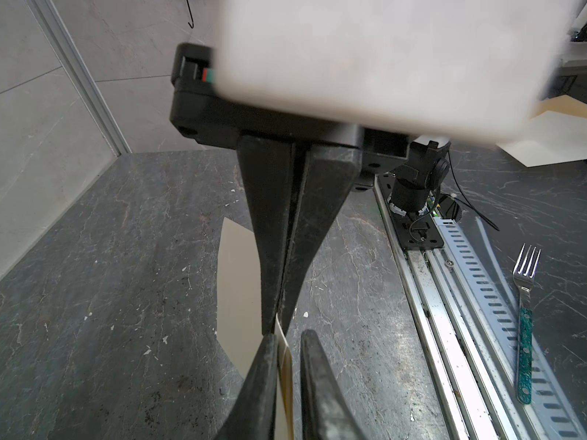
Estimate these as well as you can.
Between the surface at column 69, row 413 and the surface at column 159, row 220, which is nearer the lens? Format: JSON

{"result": "surface at column 69, row 413"}

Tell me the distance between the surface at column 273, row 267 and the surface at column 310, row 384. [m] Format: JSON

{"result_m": 0.038}

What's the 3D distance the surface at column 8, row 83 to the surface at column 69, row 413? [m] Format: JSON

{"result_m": 0.595}

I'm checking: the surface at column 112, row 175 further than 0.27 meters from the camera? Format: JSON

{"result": true}

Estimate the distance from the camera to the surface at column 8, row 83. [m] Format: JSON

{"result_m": 0.477}

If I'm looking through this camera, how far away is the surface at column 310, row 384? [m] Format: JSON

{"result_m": 0.072}

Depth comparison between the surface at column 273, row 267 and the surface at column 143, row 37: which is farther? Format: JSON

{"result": "surface at column 143, row 37"}

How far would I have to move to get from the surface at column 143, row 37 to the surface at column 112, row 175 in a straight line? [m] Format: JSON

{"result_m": 0.336}

